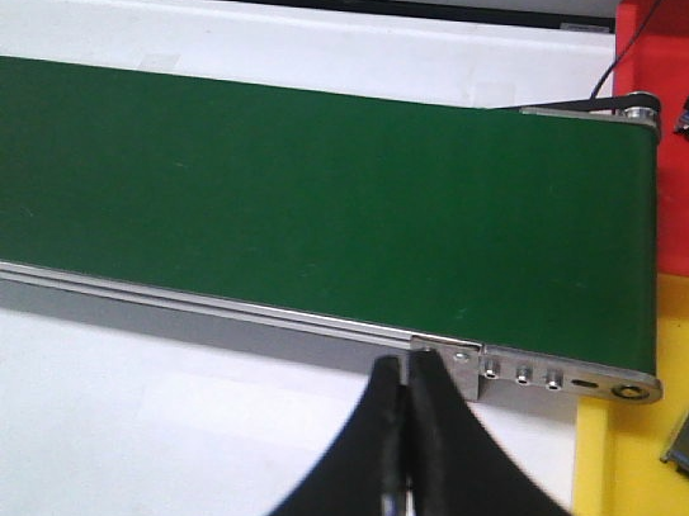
Ignoring the half of the frame that the part of the red tray near (666, 60) is missing from, which half remains to look at, right or left?
a: left b: right
b: right
Which way should the yellow tray near (632, 497) slide to get closer to the centre of the photo, right or left?
a: right b: left
b: left
